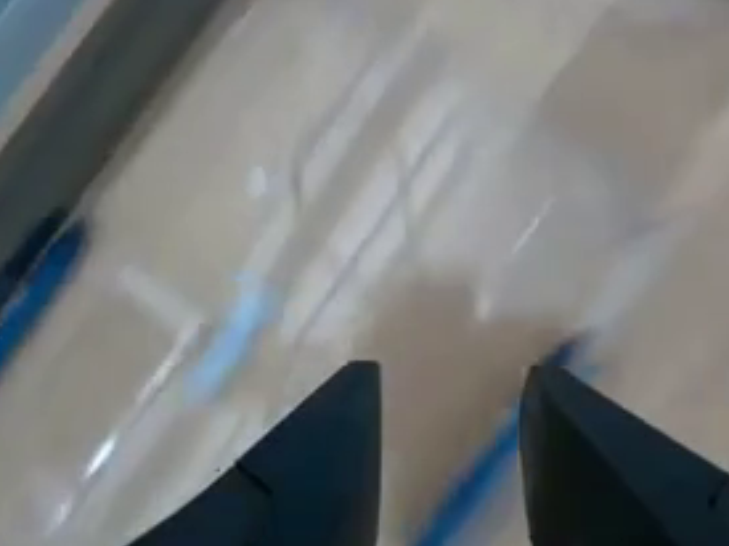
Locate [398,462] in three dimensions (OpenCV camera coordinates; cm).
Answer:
(1.0, 5.7, 25.9)

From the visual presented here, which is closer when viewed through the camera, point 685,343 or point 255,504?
point 255,504

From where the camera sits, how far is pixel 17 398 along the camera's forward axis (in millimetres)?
268

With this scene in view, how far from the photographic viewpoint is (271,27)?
26.9cm

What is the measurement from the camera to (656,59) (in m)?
0.260

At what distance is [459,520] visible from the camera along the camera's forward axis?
257 millimetres

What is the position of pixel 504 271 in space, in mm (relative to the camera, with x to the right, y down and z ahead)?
(43, -1, 260)

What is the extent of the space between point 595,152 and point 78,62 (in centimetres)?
15.8

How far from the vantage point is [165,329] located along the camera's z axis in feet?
0.872

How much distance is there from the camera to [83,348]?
0.877ft

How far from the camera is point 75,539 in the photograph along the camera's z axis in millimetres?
264

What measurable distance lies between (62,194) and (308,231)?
0.253 ft

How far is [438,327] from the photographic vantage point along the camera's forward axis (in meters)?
0.260

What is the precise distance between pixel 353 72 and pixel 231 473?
0.208 meters

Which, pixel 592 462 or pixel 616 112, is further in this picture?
pixel 616 112

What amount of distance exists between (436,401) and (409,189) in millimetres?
65

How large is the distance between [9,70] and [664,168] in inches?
8.11

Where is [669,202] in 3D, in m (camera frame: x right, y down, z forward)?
(0.092, -0.021, 0.258)

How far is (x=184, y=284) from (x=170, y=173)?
0.035 metres

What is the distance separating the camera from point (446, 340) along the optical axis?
0.853ft

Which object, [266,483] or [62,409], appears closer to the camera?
[266,483]
